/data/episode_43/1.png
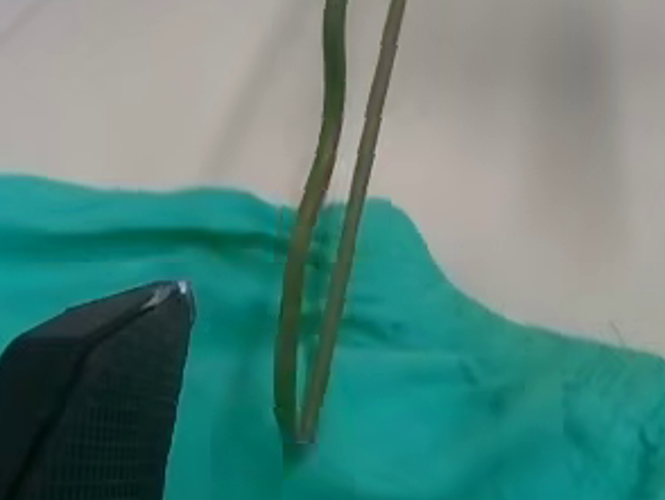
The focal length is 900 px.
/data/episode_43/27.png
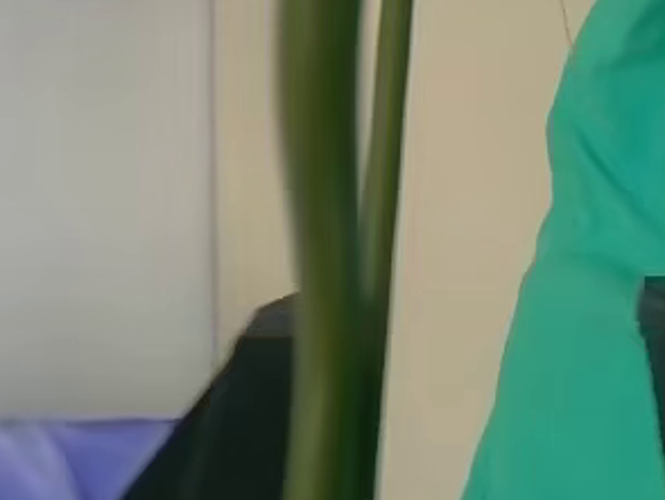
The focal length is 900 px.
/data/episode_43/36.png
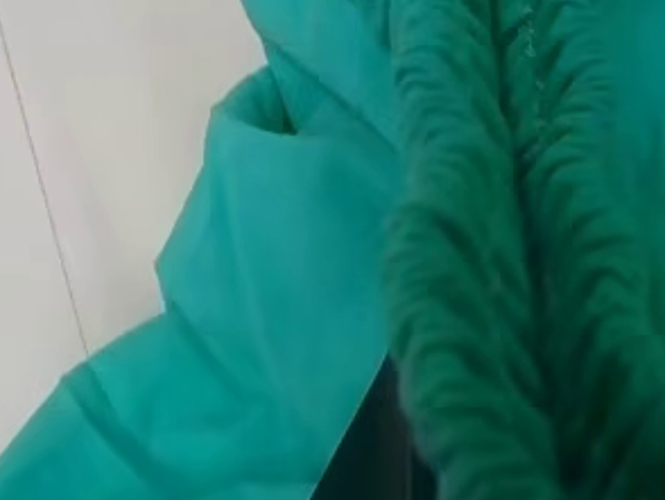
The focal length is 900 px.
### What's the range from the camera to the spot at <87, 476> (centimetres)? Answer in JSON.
{"answer_cm": 14.4}

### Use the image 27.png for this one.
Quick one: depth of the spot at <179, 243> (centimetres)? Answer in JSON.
{"answer_cm": 65.2}

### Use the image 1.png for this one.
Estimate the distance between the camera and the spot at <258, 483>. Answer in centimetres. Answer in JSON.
{"answer_cm": 19.1}

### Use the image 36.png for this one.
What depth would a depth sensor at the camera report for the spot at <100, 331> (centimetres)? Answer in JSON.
{"answer_cm": 21.2}

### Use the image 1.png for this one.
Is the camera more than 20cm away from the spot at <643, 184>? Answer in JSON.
{"answer": true}

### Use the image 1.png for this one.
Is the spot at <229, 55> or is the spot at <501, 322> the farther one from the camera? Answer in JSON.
{"answer": "spot at <229, 55>"}

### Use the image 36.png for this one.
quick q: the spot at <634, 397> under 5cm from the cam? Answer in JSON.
{"answer": false}

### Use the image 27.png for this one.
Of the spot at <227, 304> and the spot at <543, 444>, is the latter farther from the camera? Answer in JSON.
{"answer": false}

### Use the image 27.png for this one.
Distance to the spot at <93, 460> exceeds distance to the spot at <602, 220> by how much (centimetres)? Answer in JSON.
{"answer_cm": 19.5}

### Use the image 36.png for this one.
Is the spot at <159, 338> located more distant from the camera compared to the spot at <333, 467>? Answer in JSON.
{"answer": true}

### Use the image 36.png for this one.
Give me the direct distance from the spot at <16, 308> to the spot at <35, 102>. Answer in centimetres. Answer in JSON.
{"answer_cm": 5.2}

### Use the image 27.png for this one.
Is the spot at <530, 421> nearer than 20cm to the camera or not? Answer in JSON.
{"answer": false}

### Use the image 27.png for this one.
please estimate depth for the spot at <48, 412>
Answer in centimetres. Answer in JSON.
{"answer_cm": 57.8}

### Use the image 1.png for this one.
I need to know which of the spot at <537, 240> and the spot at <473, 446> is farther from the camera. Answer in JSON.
{"answer": "spot at <537, 240>"}

